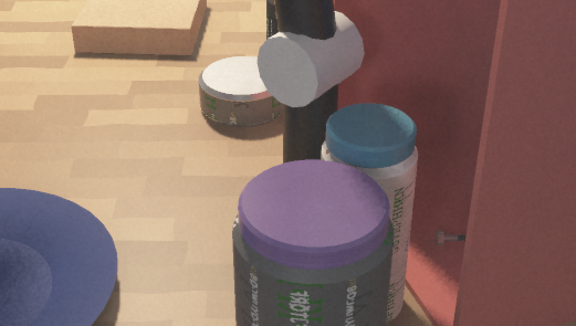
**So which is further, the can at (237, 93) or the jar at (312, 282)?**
The can

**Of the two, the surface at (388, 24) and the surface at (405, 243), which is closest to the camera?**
The surface at (405, 243)

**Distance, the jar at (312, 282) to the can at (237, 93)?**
~0.373 m

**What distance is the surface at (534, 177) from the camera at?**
~0.501 m

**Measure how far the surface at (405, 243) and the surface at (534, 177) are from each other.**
~0.099 m

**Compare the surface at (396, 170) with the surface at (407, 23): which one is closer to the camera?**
The surface at (396, 170)

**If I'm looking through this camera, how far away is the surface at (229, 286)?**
~0.623 m

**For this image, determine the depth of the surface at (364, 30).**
~0.670 m

